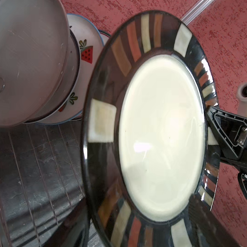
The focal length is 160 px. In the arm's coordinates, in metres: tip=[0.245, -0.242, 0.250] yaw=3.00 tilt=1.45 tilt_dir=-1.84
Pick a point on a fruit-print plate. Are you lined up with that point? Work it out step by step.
Fruit-print plate: pixel (85, 54)
Going straight down, the gripper lands at: (120, 213)
Error right in the picture ≈ -0.072 m
Error up in the picture ≈ 0.254 m
Picture right, in the arm's axes = (cos(yaw), sin(yaw)) = (cos(3.00), sin(3.00)) = (-0.990, 0.141)
Picture up, in the arm's axes = (-sin(yaw), cos(yaw)) = (-0.141, -0.990)
Move = error right × picture right + error up × picture up = -0.072 × (-0.990, 0.141) + 0.254 × (-0.141, -0.990) = (0.035, -0.262) m
Target = tip + move = (0.245, -0.242) + (0.035, -0.262) = (0.280, -0.504) m
Length of the move = √(0.035² + (-0.262)²) = 0.264 m
Lined up (within 0.02 m)? 0.264 ≥ 0.02, so no
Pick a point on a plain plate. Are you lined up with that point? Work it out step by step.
Plain plate: pixel (21, 60)
Going straight down, the gripper lands at: (120, 213)
Error right in the picture ≈ -0.131 m
Error up in the picture ≈ 0.192 m
Picture right, in the arm's axes = (cos(yaw), sin(yaw)) = (cos(3.00), sin(3.00)) = (-0.990, 0.141)
Picture up, in the arm's axes = (-sin(yaw), cos(yaw)) = (-0.141, -0.990)
Move = error right × picture right + error up × picture up = -0.131 × (-0.990, 0.141) + 0.192 × (-0.141, -0.990) = (0.103, -0.209) m
Target = tip + move = (0.245, -0.242) + (0.103, -0.209) = (0.348, -0.451) m
Length of the move = √(0.103² + (-0.209)²) = 0.233 m
Lined up (within 0.02 m)? 0.233 ≥ 0.02, so no
